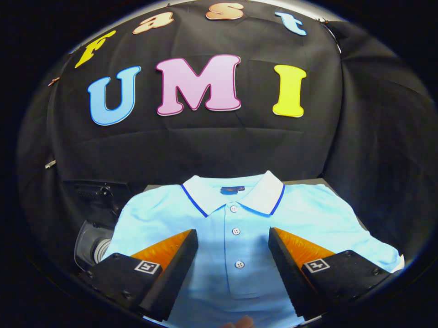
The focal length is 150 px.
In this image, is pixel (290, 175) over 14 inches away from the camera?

yes

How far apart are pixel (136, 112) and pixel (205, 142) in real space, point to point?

Straight line: 14.4 inches.

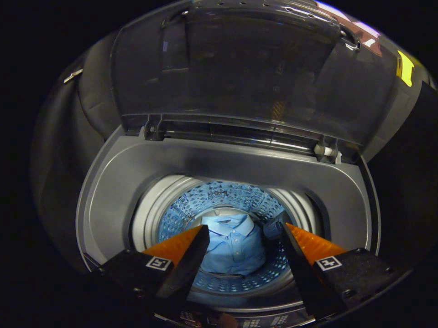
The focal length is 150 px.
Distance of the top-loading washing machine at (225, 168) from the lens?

Somewhere near 7.4 inches.

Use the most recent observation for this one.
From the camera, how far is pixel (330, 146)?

It's roughly 5.8 inches from the lens.

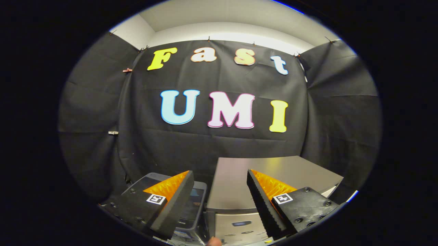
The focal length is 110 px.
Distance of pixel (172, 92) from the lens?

Roughly 28.9 inches.

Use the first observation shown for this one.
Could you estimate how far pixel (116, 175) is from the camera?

27.3 inches from the camera.

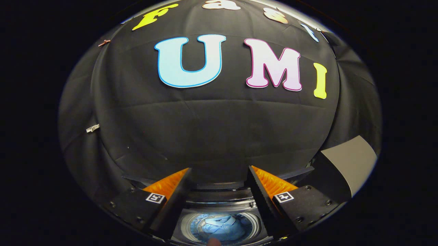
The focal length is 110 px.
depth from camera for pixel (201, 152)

It's 22.1 inches away.

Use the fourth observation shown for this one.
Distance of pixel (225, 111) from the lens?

Somewhere near 19.4 inches.

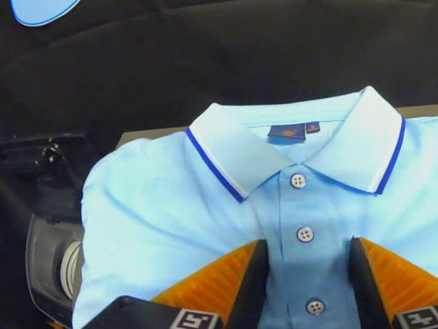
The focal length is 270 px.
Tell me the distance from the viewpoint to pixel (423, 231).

Roughly 4.9 inches.

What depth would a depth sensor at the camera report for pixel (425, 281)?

Close to 3.0 inches.

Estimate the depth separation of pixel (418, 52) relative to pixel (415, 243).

About 15.0 inches.

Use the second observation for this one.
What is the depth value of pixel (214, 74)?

Approximately 5.1 inches.

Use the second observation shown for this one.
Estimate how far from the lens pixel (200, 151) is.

It's about 6.8 inches away.

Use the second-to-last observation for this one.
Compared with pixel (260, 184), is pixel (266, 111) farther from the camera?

yes

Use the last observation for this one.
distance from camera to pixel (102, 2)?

Roughly 19.8 inches from the viewpoint.

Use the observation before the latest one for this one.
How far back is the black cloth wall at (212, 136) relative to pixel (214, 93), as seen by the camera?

Estimated 3.1 inches.

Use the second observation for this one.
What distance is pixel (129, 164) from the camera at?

Maybe 7.3 inches.

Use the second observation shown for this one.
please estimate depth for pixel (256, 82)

I'd say 5.0 inches.

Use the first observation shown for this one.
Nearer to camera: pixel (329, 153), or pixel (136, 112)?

Pixel (136, 112) is in front.

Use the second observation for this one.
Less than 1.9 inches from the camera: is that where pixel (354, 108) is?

no

